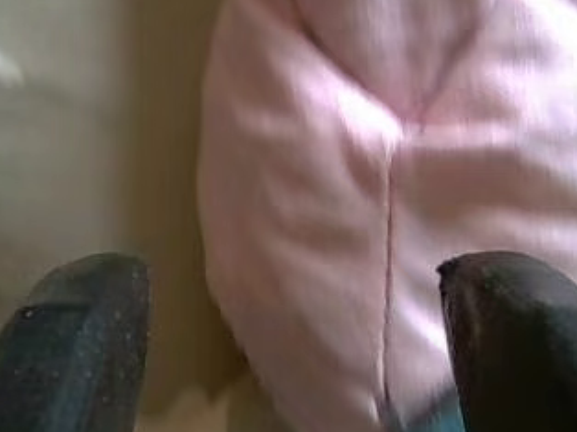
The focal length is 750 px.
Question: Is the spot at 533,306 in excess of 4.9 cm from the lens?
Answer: yep

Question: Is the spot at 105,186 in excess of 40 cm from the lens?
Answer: nope

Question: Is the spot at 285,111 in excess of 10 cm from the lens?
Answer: yep

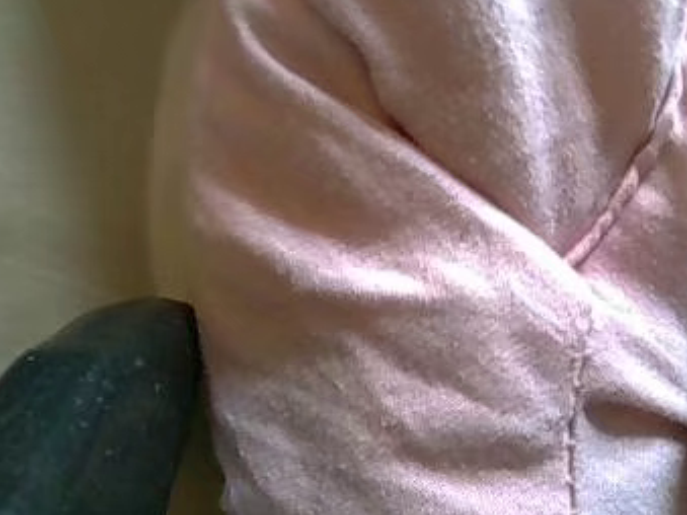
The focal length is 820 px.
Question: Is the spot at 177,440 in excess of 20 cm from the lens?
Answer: nope

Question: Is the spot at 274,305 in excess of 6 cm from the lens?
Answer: yep

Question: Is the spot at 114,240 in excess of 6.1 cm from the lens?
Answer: yep

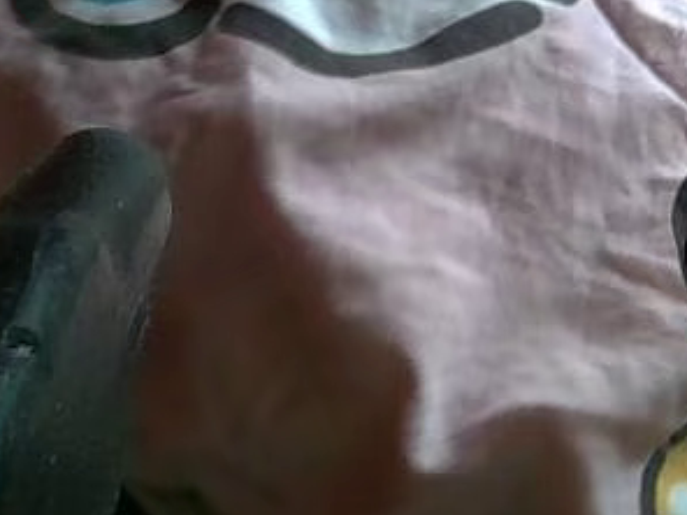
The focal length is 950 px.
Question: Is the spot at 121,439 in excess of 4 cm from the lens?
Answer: yep

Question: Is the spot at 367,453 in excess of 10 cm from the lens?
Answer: yep

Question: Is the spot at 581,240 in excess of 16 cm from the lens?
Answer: yep

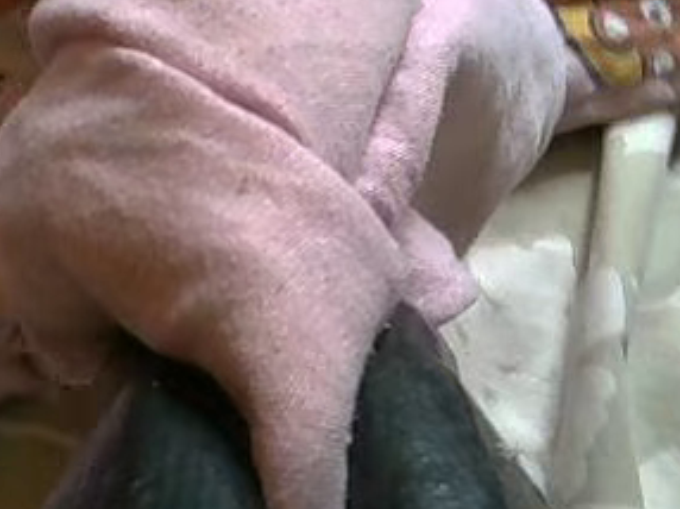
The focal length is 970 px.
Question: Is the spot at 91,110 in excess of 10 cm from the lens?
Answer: nope

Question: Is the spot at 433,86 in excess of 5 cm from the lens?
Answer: yep

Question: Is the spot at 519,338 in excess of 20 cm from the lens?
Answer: yep

